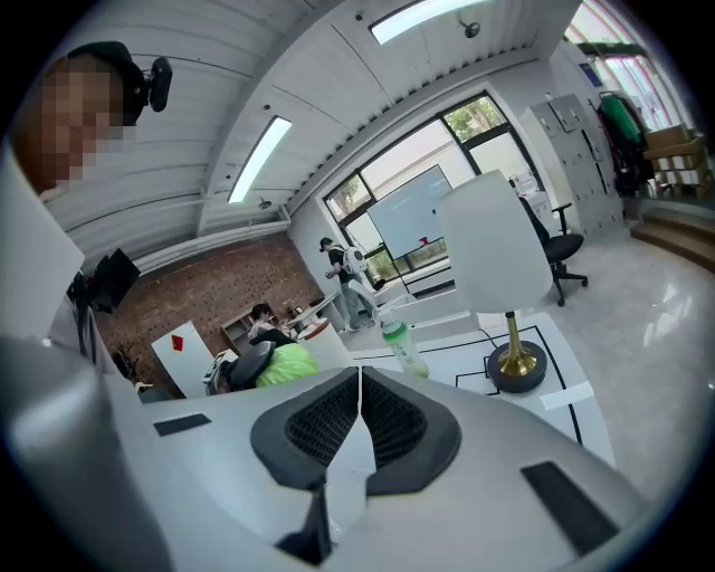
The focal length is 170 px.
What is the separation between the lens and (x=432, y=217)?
82.81 inches

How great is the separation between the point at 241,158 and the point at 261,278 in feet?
6.795

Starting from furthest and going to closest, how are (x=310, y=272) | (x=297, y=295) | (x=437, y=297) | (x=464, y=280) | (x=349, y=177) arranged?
1. (x=310, y=272)
2. (x=297, y=295)
3. (x=349, y=177)
4. (x=437, y=297)
5. (x=464, y=280)

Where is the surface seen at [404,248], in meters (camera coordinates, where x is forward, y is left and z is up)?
(2.448, -0.684, 0.571)

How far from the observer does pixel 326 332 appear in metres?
0.569

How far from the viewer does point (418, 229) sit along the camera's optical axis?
225.5 cm

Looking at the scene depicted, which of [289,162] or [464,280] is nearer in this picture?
[464,280]

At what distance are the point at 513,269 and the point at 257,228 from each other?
345.9 cm

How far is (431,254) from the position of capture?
288.6 centimetres

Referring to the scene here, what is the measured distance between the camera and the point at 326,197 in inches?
131.28

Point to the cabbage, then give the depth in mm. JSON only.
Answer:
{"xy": [287, 364], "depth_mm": 197}

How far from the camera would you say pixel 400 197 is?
2.173 meters

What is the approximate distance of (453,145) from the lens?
2032 mm

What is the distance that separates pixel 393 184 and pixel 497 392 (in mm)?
3237

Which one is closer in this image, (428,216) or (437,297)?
(437,297)

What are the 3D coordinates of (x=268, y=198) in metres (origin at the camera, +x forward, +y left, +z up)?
(2.732, 1.697, 1.657)

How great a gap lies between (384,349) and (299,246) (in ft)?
12.246

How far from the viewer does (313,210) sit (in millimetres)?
3307
